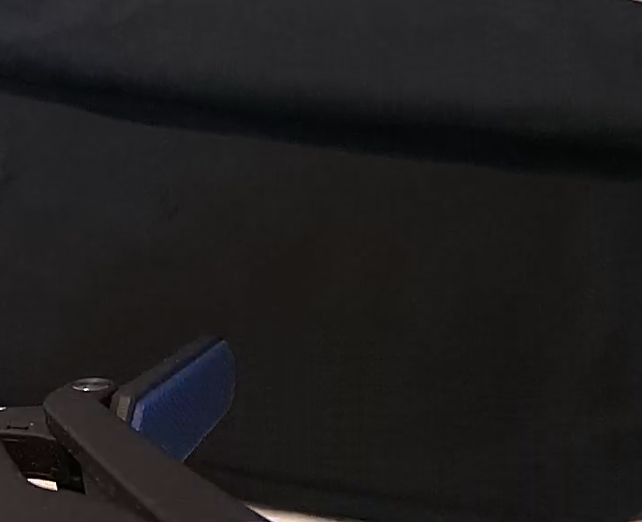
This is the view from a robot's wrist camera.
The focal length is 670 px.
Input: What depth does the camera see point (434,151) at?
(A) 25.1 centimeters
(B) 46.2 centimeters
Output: (A) 25.1 centimeters
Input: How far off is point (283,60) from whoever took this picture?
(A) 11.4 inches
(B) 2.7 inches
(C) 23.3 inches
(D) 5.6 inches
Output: (A) 11.4 inches
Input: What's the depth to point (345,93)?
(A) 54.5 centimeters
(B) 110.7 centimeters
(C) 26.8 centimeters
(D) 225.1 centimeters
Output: (C) 26.8 centimeters
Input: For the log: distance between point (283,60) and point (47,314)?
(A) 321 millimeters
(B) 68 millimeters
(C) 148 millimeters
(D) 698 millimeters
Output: (C) 148 millimeters
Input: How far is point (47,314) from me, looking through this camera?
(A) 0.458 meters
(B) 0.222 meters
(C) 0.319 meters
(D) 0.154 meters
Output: (B) 0.222 meters
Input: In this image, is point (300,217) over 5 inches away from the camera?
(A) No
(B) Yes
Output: (B) Yes
